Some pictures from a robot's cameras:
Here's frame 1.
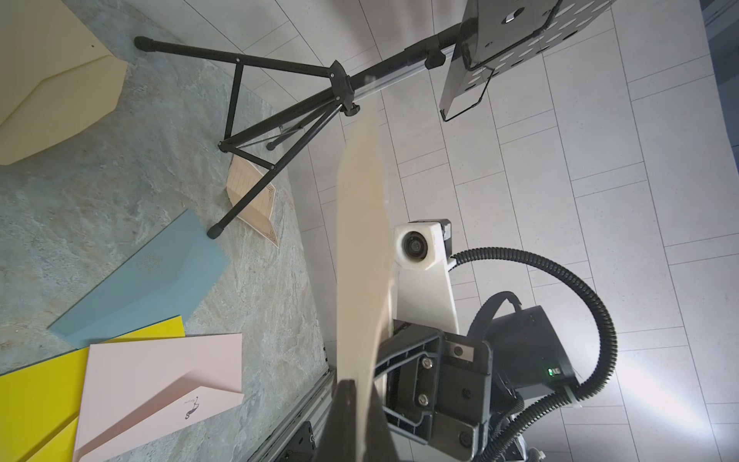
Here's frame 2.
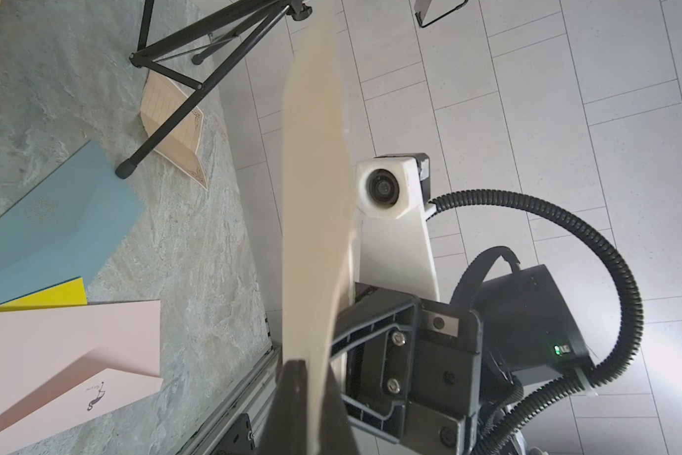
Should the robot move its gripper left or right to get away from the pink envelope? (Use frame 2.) right
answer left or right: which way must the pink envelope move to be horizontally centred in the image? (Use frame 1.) right
